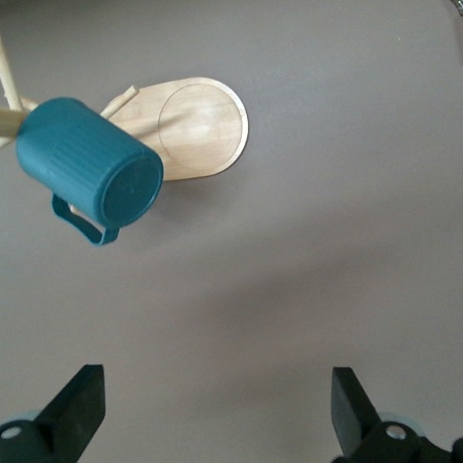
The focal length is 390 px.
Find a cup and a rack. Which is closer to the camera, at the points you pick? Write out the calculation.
Cup: pixel (92, 174), depth ≈ 29.1 cm
Rack: pixel (197, 124), depth ≈ 54.1 cm
Depths: 29.1 < 54.1
Closer: cup
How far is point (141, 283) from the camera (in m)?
0.591
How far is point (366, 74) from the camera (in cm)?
52.0
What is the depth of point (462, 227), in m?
0.548
